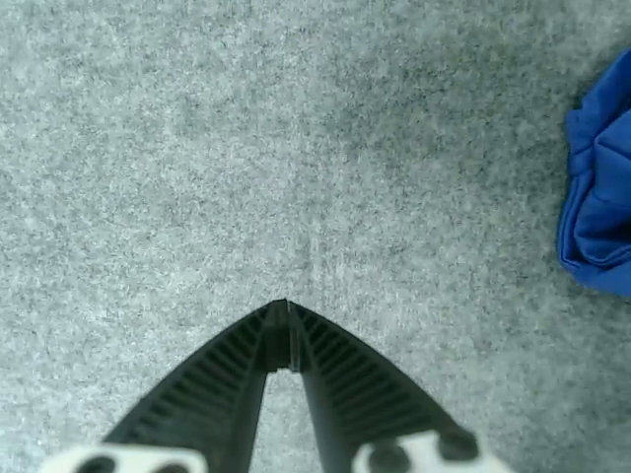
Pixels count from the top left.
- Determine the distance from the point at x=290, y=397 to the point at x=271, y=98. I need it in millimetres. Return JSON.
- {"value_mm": 150}
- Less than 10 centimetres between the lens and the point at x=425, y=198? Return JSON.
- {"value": false}
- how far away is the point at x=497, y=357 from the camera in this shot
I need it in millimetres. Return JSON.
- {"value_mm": 220}
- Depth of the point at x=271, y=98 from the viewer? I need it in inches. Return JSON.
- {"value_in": 7.9}
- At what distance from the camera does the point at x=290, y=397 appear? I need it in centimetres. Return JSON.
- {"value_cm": 23.3}
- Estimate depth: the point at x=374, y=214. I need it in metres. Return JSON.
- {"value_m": 0.209}
